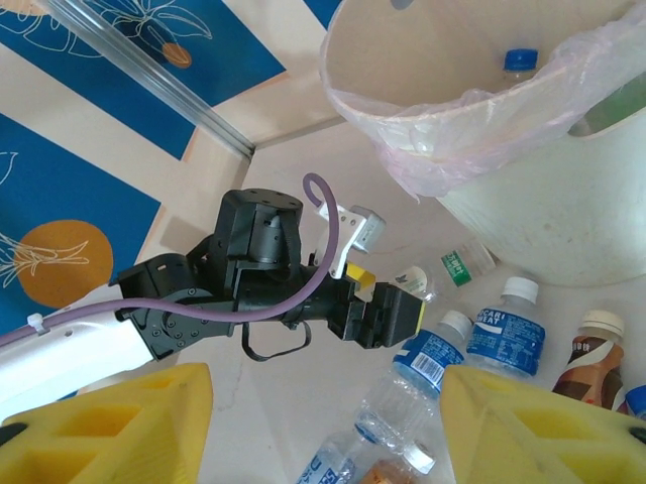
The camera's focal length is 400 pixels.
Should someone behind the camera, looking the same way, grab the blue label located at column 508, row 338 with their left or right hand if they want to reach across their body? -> left
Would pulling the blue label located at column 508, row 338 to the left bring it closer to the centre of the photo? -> yes
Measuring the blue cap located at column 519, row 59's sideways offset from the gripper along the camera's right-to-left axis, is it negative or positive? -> negative
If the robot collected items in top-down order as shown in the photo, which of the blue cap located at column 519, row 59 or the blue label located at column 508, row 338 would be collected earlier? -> the blue cap
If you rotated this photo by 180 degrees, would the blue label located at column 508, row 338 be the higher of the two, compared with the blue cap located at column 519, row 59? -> yes
